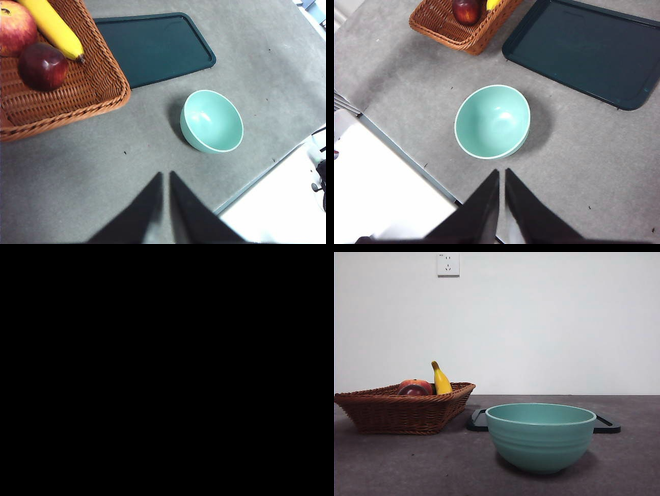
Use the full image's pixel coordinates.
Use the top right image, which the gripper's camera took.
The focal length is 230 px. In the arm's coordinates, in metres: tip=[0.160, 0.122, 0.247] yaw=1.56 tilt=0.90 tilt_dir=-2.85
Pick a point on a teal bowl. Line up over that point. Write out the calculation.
Teal bowl: at (492, 120)
Spot straight below the gripper: (556, 215)
Error right in the picture: about -0.094 m
Error up in the picture: about 0.154 m
Picture right, in the arm's axes = (cos(yaw), sin(yaw)) = (cos(1.56), sin(1.56)) = (0.011, 1.000)
Picture up, in the arm's axes = (-sin(yaw), cos(yaw)) = (-1.000, 0.011)
Move = error right * picture right + error up * picture up = -0.094 * (0.011, 1.000) + 0.154 * (-1.000, 0.011) = (-0.155, -0.092) m
Target = tip + move = (0.160, 0.122) + (-0.155, -0.092) = (0.005, 0.030) m
Distance to move = sqrt((-0.155)^2 + (-0.092)^2) = 0.180 m
Already lined up (within 0.02 m)? 0.180 >= 0.02, so no
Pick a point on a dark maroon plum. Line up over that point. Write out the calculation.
Dark maroon plum: at (466, 10)
Spot straight below the gripper: (556, 215)
Error right in the picture: about -0.135 m
Error up in the picture: about 0.382 m
Picture right, in the arm's axes = (cos(yaw), sin(yaw)) = (cos(1.56), sin(1.56)) = (0.011, 1.000)
Picture up, in the arm's axes = (-sin(yaw), cos(yaw)) = (-1.000, 0.011)
Move = error right * picture right + error up * picture up = -0.135 * (0.011, 1.000) + 0.382 * (-1.000, 0.011) = (-0.383, -0.131) m
Target = tip + move = (0.160, 0.122) + (-0.383, -0.131) = (-0.223, -0.009) m
Distance to move = sqrt((-0.383)^2 + (-0.131)^2) = 0.405 m
Already lined up (within 0.02 m)? 0.405 >= 0.02, so no
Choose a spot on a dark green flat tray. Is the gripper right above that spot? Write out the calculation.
Dark green flat tray: at (583, 51)
Spot straight below the gripper: (556, 215)
Error right in the picture: about 0.072 m
Error up in the picture: about 0.260 m
Picture right, in the arm's axes = (cos(yaw), sin(yaw)) = (cos(1.56), sin(1.56)) = (0.011, 1.000)
Picture up, in the arm's axes = (-sin(yaw), cos(yaw)) = (-1.000, 0.011)
Move = error right * picture right + error up * picture up = 0.072 * (0.011, 1.000) + 0.260 * (-1.000, 0.011) = (-0.259, 0.075) m
Target = tip + move = (0.160, 0.122) + (-0.259, 0.075) = (-0.099, 0.197) m
Distance to move = sqrt((-0.259)^2 + 0.075^2) = 0.270 m
Lined up (within 0.02 m)? 0.270 >= 0.02, so no
